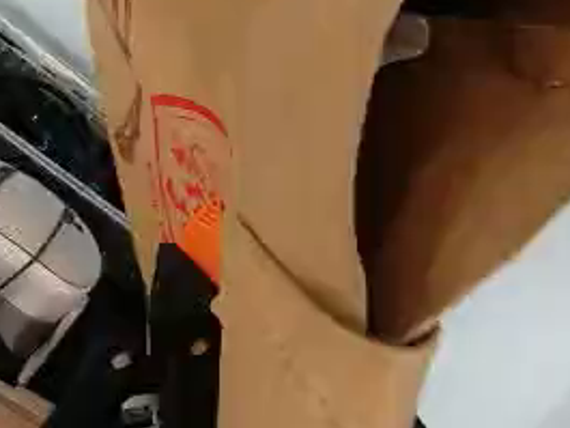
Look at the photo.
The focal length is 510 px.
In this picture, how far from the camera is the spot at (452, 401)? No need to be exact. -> 1119 mm
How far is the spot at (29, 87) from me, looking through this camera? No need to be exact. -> 618 mm
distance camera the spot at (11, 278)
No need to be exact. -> 364 mm
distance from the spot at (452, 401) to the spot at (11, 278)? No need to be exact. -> 970 mm
